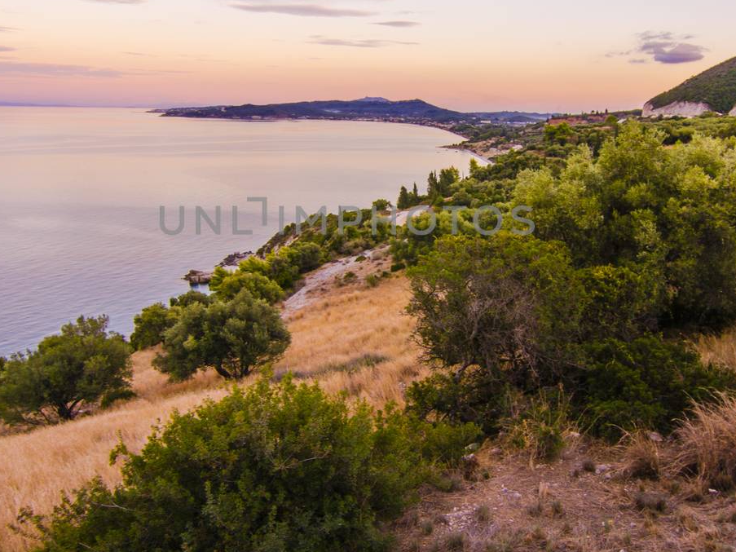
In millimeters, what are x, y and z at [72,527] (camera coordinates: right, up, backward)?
(-1948, -1635, -4086)

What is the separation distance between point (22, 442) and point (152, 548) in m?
10.4

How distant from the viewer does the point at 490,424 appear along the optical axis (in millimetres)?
6497

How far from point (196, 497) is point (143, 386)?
20375 mm

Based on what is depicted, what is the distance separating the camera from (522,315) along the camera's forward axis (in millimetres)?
6768

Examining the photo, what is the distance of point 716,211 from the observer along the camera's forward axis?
8.99 metres

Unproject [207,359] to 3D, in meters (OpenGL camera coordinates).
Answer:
(-5.29, -2.69, -19.97)

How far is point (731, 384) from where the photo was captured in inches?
237

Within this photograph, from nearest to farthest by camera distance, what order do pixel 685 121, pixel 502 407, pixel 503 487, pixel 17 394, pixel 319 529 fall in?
pixel 319 529
pixel 503 487
pixel 502 407
pixel 17 394
pixel 685 121

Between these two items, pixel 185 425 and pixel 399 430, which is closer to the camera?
pixel 185 425

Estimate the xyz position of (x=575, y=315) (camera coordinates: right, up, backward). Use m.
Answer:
(2.32, -0.43, -7.02)

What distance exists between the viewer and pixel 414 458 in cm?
500

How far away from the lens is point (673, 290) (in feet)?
30.0

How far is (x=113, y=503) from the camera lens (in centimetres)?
413

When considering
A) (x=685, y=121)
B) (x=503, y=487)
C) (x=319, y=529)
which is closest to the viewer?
(x=319, y=529)

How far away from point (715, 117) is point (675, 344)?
240 ft

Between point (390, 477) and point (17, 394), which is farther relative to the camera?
point (17, 394)

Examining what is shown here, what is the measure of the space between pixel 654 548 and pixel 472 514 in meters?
1.19

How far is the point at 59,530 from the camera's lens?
13.2ft

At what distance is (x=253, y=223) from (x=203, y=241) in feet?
27.1

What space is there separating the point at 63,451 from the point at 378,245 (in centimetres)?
3760

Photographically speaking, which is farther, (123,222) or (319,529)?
(123,222)

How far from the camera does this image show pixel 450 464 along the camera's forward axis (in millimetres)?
5442
